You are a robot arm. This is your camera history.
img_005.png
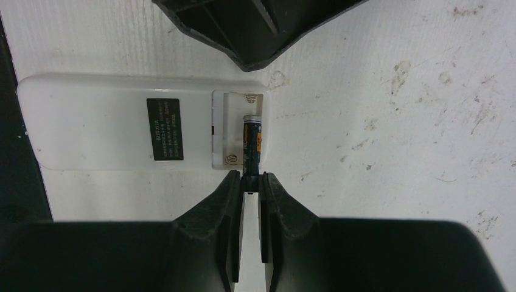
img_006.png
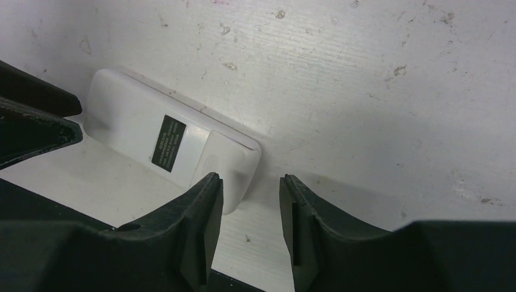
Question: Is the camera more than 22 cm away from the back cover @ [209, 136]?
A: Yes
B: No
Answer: B

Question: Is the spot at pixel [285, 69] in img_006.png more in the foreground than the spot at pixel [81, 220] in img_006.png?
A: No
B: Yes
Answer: B

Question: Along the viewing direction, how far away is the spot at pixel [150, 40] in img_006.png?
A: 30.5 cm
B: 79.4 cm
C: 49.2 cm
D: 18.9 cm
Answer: D

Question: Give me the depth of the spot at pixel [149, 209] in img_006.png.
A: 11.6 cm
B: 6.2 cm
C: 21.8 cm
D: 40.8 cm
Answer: C

